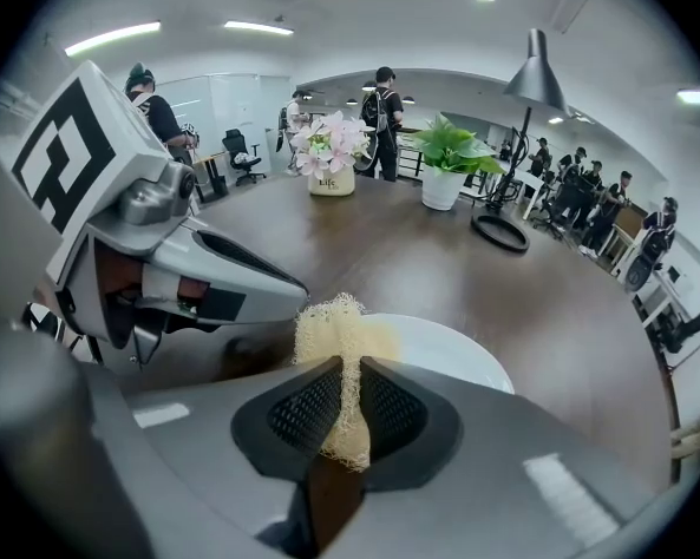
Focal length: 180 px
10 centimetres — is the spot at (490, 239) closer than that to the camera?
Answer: No
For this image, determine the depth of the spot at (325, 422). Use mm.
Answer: Roughly 85 millimetres from the viewpoint.
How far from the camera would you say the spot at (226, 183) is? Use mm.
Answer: Roughly 3098 millimetres.
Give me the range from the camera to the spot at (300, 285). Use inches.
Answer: Around 5.0 inches.
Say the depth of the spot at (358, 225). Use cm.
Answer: It's 31.2 centimetres away.
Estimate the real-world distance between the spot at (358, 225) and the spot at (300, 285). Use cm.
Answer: roughly 21.6 centimetres
